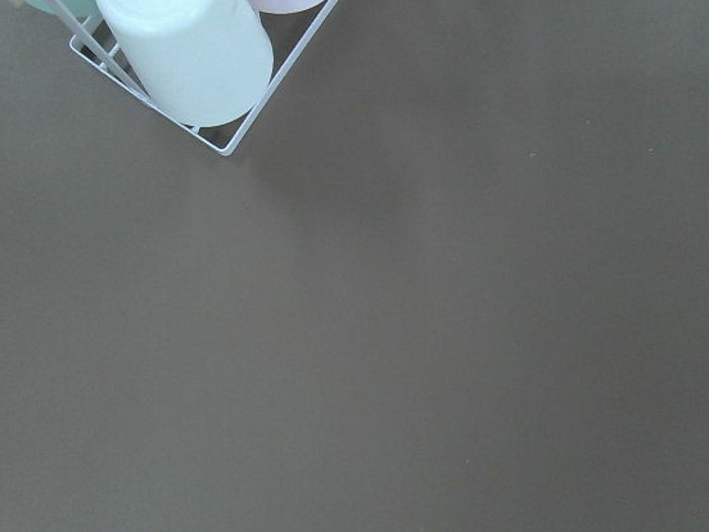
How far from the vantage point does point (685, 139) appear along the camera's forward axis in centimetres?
42.6

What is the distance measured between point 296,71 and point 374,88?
0.057 m

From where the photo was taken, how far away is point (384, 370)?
1.357 ft

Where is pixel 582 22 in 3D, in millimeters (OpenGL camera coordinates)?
(163, 174, -429)

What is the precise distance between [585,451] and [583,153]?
0.681ft

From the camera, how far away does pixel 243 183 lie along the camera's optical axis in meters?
0.419

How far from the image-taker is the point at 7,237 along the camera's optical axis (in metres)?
0.414

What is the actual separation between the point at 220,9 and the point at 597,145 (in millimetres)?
281

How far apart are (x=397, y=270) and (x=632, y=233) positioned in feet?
0.549

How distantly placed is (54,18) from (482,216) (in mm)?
335

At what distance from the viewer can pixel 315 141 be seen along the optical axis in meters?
0.421

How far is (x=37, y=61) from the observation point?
1.380ft

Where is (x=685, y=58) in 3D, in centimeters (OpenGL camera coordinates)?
(23.7, 14.9, -42.9)

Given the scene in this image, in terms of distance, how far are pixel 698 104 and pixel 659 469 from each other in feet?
0.846

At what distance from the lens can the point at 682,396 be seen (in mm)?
416

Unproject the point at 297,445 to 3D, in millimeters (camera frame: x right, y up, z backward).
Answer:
(-39, -123, -410)

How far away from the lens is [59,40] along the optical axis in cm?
42.2

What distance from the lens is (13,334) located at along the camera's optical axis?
1.347ft
